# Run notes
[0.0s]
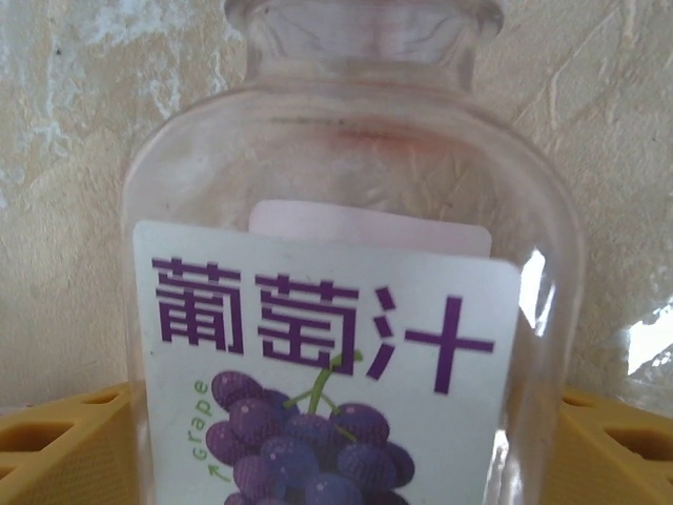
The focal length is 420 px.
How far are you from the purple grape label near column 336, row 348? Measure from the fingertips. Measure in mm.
43
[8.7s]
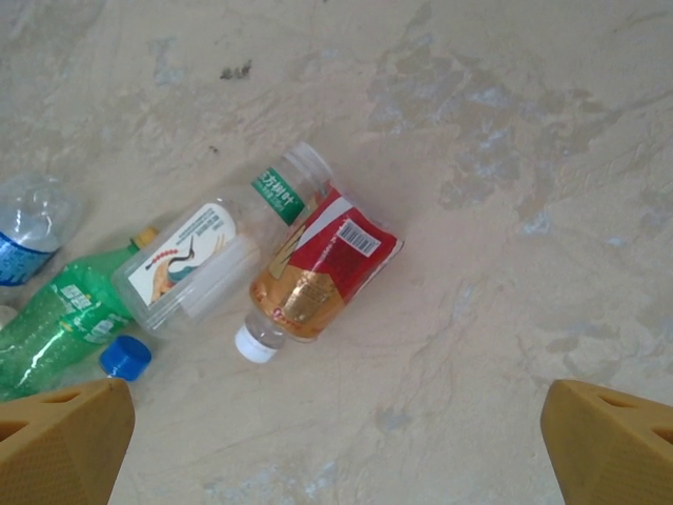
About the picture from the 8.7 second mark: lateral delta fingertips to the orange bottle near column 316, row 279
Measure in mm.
13 to the left
